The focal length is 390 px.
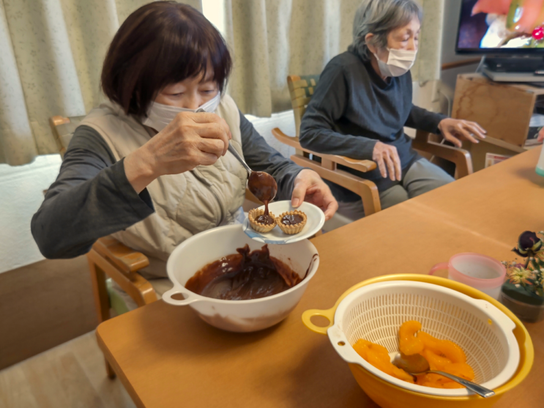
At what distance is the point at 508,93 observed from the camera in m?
2.24

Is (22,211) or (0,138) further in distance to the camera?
(22,211)

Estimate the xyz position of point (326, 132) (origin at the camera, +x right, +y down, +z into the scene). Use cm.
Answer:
(23, -30, 162)

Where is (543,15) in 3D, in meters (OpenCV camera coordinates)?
(1.55, -1.07, 2.18)

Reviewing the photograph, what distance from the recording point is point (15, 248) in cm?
194

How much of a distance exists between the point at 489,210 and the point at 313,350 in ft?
2.28

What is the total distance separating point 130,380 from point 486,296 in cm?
53

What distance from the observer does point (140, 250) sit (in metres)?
1.09

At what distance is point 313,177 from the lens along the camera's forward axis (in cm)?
108

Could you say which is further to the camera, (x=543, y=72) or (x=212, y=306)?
(x=543, y=72)

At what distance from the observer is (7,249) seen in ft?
6.28

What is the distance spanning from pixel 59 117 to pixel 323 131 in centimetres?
97

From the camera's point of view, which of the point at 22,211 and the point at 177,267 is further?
the point at 22,211

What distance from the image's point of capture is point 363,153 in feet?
4.96

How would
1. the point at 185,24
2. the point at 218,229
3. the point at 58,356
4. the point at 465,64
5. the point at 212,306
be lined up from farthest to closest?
1. the point at 465,64
2. the point at 58,356
3. the point at 185,24
4. the point at 218,229
5. the point at 212,306

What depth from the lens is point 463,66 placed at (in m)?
2.94

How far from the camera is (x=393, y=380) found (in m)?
0.42

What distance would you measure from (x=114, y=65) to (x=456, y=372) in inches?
38.4

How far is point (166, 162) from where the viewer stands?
742 mm

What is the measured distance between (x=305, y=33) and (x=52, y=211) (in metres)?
1.85

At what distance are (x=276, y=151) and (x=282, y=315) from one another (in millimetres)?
778

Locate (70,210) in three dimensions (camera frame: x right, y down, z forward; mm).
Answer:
(-388, 13, 767)

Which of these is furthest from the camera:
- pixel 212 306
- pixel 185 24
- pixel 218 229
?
pixel 185 24
